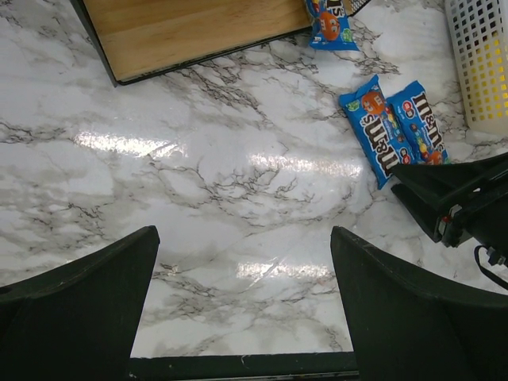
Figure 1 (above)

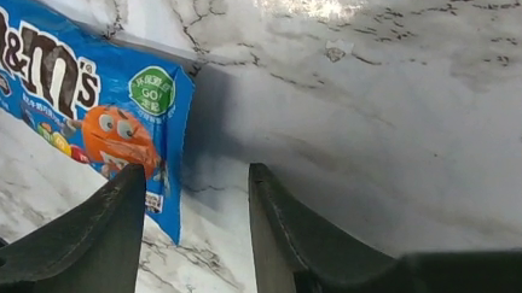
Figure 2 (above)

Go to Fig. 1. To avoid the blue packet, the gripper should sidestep left.
